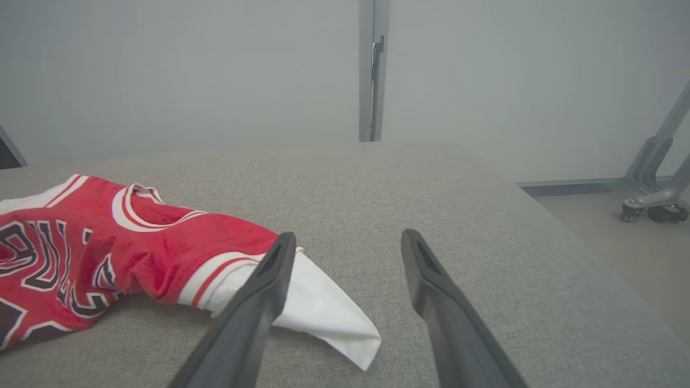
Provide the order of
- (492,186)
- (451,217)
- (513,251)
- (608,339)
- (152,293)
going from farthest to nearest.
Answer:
(492,186), (451,217), (513,251), (608,339), (152,293)

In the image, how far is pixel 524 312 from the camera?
192 millimetres

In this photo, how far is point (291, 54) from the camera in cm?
62.6

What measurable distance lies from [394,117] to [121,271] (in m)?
0.71

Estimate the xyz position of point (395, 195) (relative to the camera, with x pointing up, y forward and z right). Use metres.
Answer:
(0.024, 0.307, 0.059)

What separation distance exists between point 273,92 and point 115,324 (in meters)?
0.63

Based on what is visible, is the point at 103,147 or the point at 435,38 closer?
the point at 435,38

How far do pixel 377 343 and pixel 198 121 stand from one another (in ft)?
2.45

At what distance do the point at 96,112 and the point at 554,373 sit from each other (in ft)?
3.24

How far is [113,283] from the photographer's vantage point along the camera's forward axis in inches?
6.23

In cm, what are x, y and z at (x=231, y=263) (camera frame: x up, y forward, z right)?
(-2.9, 16.7, -7.1)

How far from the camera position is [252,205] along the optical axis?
284 mm

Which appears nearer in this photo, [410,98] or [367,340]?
[367,340]

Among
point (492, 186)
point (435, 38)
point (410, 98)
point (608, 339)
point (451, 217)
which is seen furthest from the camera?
point (410, 98)

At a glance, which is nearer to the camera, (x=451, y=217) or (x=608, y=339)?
(x=608, y=339)

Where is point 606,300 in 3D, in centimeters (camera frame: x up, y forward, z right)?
(-6.6, 20.0, 20.5)

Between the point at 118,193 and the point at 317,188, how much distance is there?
203 millimetres

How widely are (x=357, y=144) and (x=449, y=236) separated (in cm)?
25.4

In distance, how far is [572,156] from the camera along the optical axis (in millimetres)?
860

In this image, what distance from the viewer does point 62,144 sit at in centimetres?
70.1

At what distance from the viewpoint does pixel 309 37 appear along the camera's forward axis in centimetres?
60.8

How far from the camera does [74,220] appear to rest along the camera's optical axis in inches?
6.83

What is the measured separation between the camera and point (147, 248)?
0.17 meters
